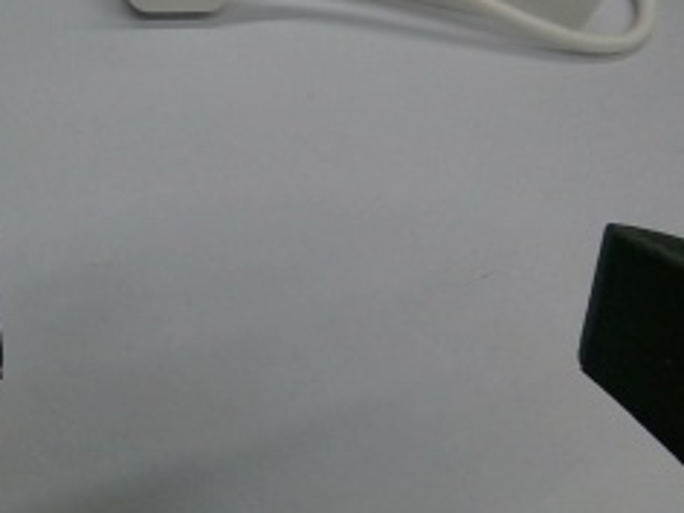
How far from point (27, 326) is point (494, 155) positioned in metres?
0.156

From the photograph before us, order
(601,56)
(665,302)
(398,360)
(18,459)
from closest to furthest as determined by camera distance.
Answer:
(665,302), (18,459), (398,360), (601,56)

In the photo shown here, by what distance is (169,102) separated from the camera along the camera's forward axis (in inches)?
7.37

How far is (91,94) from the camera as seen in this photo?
0.591 feet

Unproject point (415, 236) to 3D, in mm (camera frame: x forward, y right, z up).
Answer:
(191, 21, 6)

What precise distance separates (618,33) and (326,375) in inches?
8.40

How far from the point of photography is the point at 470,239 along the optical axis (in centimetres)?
19.8

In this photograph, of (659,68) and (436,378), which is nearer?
(436,378)

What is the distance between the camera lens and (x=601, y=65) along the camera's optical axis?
26.4 cm

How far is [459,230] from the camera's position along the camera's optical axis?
0.650 ft

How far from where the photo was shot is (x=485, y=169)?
21.4cm

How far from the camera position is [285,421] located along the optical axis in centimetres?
15.0

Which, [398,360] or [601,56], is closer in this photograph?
[398,360]

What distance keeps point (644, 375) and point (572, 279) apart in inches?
4.40

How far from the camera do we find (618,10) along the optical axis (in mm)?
294

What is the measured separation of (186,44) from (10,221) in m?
0.087

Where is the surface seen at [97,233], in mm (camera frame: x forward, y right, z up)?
(158, -64, 6)
